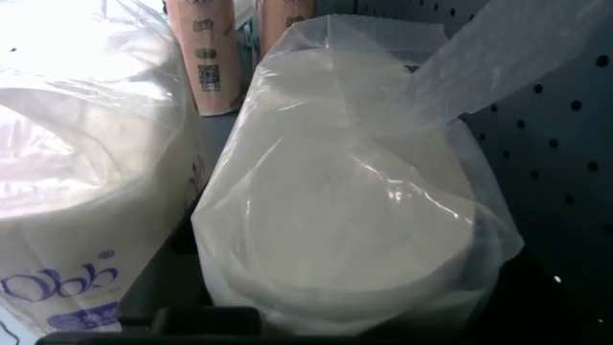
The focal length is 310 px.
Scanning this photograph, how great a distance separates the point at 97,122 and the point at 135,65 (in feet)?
0.18

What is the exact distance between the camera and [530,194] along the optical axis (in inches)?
8.27

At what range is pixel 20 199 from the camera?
0.254ft

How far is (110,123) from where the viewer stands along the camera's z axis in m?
0.10

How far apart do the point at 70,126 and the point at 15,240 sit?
33mm

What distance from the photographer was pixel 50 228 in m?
0.08

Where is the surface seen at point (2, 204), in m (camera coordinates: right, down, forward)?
(-0.075, 0.008, 0.076)

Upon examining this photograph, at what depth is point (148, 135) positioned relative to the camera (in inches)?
3.85

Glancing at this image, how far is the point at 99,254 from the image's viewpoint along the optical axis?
0.09 m

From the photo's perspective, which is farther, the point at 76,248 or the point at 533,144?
the point at 533,144

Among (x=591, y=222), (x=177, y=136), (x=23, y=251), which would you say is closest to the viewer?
(x=23, y=251)

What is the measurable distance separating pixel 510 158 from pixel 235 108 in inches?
12.75

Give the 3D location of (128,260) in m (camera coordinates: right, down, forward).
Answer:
(-0.054, 0.027, 0.094)

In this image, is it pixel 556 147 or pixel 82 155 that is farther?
pixel 556 147

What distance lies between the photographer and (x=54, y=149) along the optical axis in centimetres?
8.4

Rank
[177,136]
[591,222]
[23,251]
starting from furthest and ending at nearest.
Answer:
[591,222] → [177,136] → [23,251]

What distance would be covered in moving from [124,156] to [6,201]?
0.03 metres

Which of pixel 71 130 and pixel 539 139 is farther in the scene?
pixel 539 139

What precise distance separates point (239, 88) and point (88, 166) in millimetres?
365

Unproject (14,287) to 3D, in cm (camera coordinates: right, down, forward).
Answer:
(-8.0, 3.2, 8.5)

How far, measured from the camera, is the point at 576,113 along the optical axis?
17.6 centimetres

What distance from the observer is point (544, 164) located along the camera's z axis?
7.78 inches

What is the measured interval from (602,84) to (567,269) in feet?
0.37
